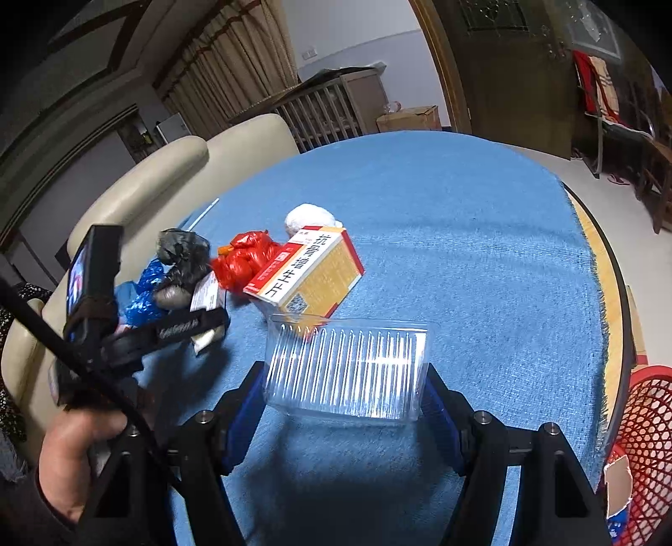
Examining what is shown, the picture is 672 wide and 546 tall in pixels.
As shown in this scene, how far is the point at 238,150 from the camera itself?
73.1 cm

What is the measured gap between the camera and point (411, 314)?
0.175 metres

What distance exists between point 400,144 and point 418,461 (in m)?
0.511

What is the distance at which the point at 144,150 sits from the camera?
2775 millimetres

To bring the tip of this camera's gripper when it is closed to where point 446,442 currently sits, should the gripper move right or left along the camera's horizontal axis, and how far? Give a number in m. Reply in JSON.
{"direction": "right", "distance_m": 0.034}

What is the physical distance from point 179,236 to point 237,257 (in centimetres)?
13.4

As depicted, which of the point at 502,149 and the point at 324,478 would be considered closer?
the point at 324,478

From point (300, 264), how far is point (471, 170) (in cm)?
26.9

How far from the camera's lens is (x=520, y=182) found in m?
0.229

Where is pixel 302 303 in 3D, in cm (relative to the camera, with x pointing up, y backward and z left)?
(-0.4, -17.6, 2.5)

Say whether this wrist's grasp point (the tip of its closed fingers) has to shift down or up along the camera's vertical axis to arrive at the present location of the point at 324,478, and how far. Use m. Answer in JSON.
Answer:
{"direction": "down", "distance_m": 0.066}

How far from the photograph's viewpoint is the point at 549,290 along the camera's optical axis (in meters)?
0.139

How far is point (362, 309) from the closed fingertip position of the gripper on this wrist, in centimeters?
7.2

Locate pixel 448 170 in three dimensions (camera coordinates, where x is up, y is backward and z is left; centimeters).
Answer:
(17.1, -29.7, -14.7)

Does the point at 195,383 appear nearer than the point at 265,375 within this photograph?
No

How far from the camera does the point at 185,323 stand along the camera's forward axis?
14.9cm

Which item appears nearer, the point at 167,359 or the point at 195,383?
the point at 195,383

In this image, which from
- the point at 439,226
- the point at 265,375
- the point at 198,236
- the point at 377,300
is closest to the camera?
the point at 265,375

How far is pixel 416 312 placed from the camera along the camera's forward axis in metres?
0.175

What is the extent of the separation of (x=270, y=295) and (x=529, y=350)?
16.9 centimetres

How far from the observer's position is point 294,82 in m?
2.114

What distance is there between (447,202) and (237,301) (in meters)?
0.250

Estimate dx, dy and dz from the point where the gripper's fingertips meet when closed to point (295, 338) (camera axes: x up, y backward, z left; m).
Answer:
(0.018, 0.016, 0.020)

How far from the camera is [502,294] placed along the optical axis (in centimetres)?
15.5

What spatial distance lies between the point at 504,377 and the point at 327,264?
0.459ft

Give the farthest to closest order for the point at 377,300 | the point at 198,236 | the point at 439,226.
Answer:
the point at 198,236 > the point at 439,226 > the point at 377,300

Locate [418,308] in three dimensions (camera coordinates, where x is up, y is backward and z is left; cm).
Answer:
(-0.8, -17.6, -5.6)
